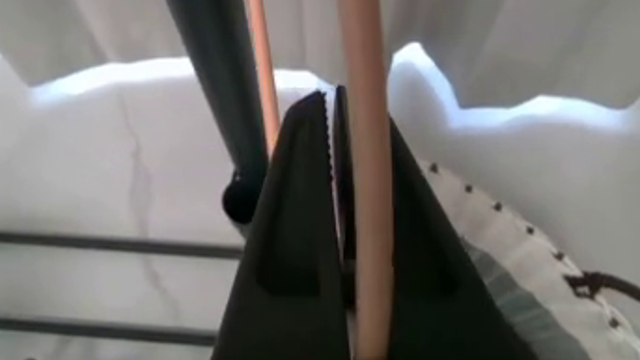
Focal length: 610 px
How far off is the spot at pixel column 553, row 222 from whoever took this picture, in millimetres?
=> 1087 mm
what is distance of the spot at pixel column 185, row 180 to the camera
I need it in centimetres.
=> 108.7 cm
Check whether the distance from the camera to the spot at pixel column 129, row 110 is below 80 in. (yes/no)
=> yes
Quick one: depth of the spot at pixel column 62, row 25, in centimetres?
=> 97.0 cm
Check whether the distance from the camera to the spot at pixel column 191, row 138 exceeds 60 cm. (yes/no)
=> yes
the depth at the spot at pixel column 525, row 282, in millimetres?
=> 725 mm
